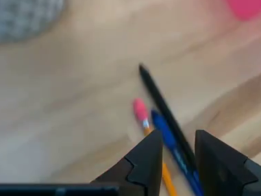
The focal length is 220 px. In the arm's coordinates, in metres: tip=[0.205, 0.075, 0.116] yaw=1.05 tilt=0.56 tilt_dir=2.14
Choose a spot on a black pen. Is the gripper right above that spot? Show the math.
Black pen: at (164, 111)
Spot straight below the gripper: (136, 138)
Error right in the picture ~ 0.030 m
Error up in the picture ~ 0.029 m
Picture right, in the arm's axes = (cos(yaw), sin(yaw)) = (cos(1.05), sin(1.05)) = (0.498, 0.867)
Picture up, in the arm's axes = (-sin(yaw), cos(yaw)) = (-0.867, 0.498)
Move = error right * picture right + error up * picture up = 0.030 * (0.498, 0.867) + 0.029 * (-0.867, 0.498) = (-0.010, 0.040) m
New position = tip + move = (0.205, 0.075) + (-0.010, 0.040) = (0.195, 0.115) m
Length of the move = sqrt((-0.010)**2 + 0.040**2) = 0.041 m
Lined up (within 0.02 m)? 0.041 >= 0.02, so no
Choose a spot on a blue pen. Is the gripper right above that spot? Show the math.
Blue pen: at (176, 159)
Spot straight below the gripper: (136, 138)
Error right in the picture ~ 0.045 m
Error up in the picture ~ -0.024 m
Picture right, in the arm's axes = (cos(yaw), sin(yaw)) = (cos(1.05), sin(1.05)) = (0.498, 0.867)
Picture up, in the arm's axes = (-sin(yaw), cos(yaw)) = (-0.867, 0.498)
Move = error right * picture right + error up * picture up = 0.045 * (0.498, 0.867) + (-0.024) * (-0.867, 0.498) = (0.043, 0.027) m
New position = tip + move = (0.205, 0.075) + (0.043, 0.027) = (0.248, 0.102) m
Length of the move = sqrt(0.043**2 + 0.027**2) = 0.051 m
Lined up (within 0.02 m)? 0.051 >= 0.02, so no
